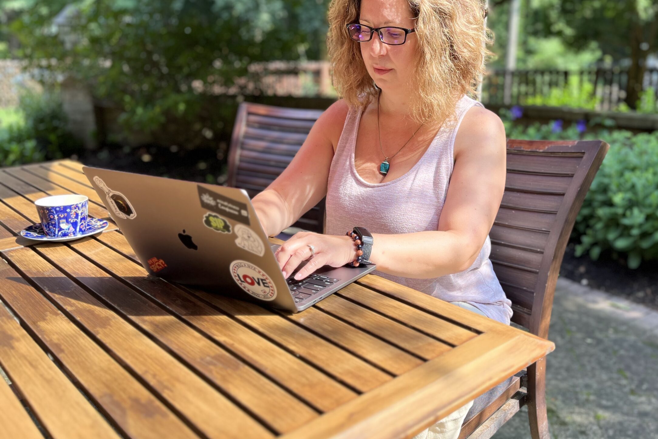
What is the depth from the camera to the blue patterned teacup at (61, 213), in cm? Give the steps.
Opposite edges: (36, 208), (87, 208)
Physical size parallel to the image plane ≈ 13.3 cm
Size in pixels = 87 − 36 = 51 px
Focal length ≈ 610 px
Depth = focal length × physical size / size in pixels = 610 × 13.3 / 51 = 159.1 cm
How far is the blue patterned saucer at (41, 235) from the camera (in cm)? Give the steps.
Opposite edges: (21, 235), (108, 225)
Physical size parallel to the image plane ≈ 23.3 cm
Size in pixels = √((108 − 21)² + (235 − 225)²) = 88 px
Depth = focal length × physical size / size in pixels = 610 × 23.3 / 88 = 161.5 cm
